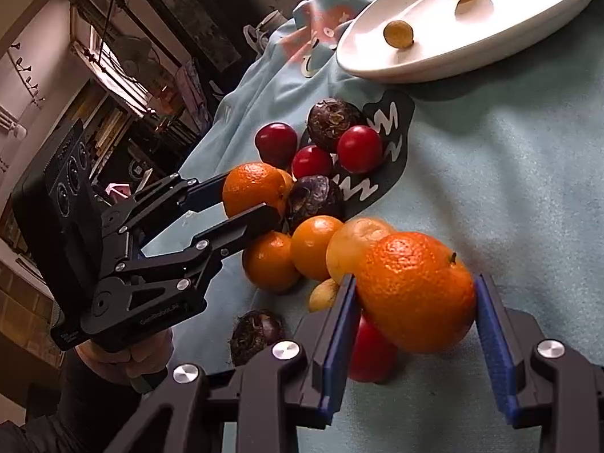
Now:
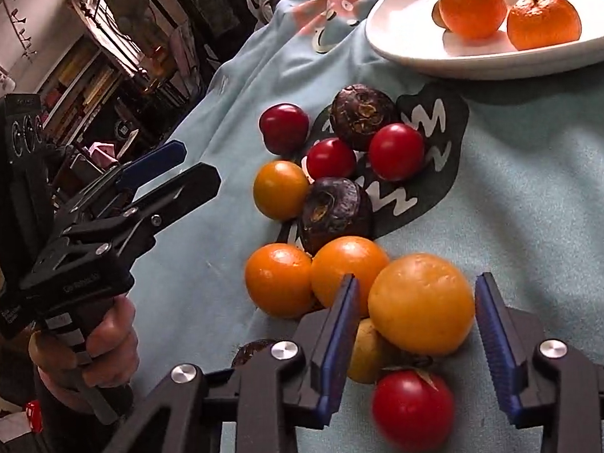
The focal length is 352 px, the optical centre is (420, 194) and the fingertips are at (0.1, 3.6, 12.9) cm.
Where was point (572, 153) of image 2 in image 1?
[492, 128]
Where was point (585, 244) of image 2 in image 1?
[498, 198]
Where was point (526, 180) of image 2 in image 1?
[453, 155]
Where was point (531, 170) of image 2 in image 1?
[459, 146]
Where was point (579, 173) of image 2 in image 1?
[496, 143]
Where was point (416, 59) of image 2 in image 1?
[374, 71]
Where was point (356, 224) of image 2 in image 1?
[325, 207]
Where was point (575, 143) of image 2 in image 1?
[494, 119]
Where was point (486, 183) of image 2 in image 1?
[423, 162]
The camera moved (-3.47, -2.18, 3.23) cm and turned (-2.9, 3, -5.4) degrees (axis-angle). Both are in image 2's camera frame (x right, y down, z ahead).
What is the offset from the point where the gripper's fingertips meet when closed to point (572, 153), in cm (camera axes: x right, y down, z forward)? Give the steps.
In image 1: (492, 128)
Lens distortion: too large to triangulate
Estimated depth: about 14.3 cm
Right of the camera: about 6.7 cm
Down from the camera: about -1.8 cm
Offset = (right, down, depth) - fingertips = (6.7, -1.8, 14.3) - (0.1, 3.6, 12.9) = (6.6, -5.4, 1.4) cm
Between the fingers? no
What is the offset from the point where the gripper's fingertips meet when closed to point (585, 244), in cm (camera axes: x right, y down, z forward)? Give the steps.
In image 1: (498, 198)
Lens distortion: too large to triangulate
Estimated depth: about 11.9 cm
Right of the camera: about 6.1 cm
Down from the camera: about 1.8 cm
Offset = (right, down, depth) - fingertips = (6.1, 1.8, 11.9) - (0.1, 3.6, 12.9) = (6.0, -1.8, -1.0) cm
Between the fingers? no
